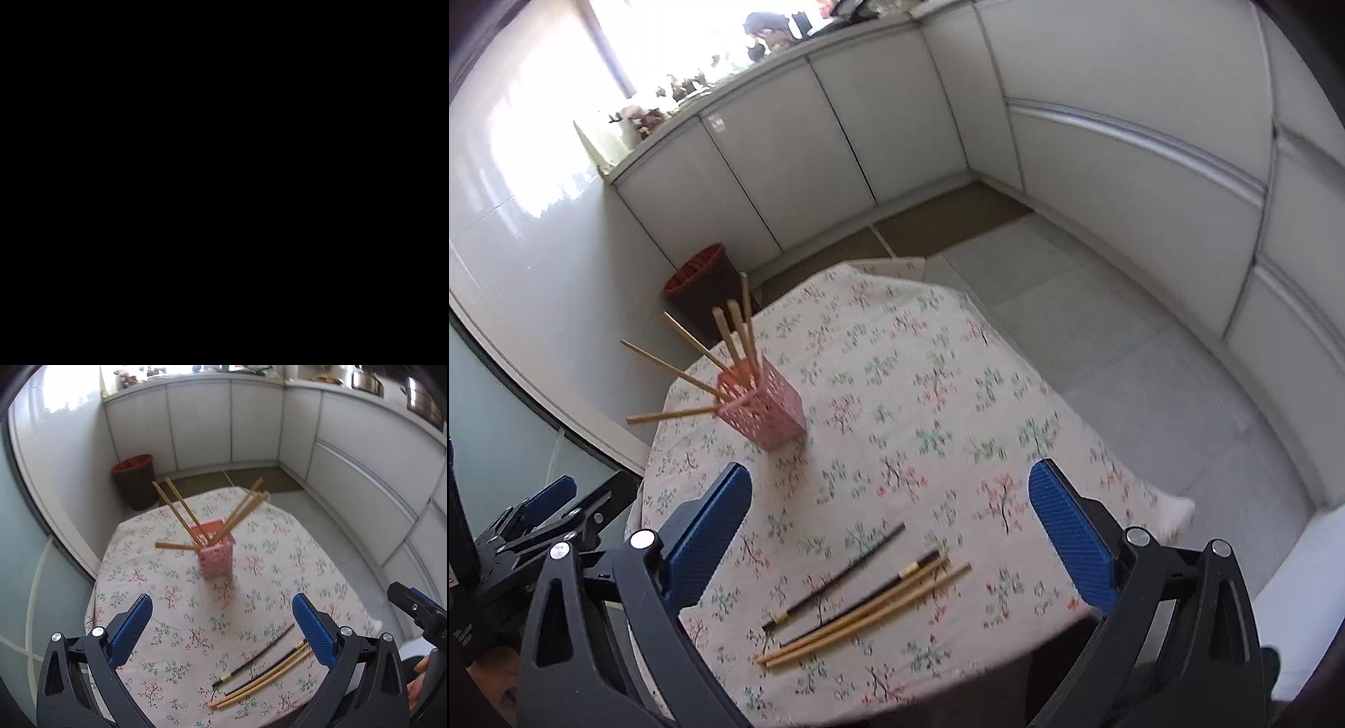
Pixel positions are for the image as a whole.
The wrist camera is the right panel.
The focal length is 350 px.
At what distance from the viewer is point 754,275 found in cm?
127.7

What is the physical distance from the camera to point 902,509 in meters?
0.322

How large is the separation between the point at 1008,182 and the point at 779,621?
1.253 m

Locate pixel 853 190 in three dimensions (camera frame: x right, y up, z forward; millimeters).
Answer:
(-137, 664, 1150)

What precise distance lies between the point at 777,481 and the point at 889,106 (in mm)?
1192

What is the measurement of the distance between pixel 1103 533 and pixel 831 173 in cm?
127.9

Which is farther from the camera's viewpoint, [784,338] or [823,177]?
[823,177]

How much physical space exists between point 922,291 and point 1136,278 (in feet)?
1.909

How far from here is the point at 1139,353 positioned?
1.912 feet

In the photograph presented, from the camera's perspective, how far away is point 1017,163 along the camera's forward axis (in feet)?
2.785

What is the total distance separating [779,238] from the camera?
3.931ft

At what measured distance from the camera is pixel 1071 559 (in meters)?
0.075

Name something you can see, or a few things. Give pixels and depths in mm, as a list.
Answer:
- small table [941, 358]: 421 mm

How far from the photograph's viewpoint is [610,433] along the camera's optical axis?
0.473 meters

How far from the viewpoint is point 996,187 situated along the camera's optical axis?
1.159 metres

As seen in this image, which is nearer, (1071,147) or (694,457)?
(694,457)

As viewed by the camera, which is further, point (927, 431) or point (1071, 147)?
point (1071, 147)

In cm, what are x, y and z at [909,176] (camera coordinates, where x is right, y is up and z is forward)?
(7.0, 73.5, 116.5)
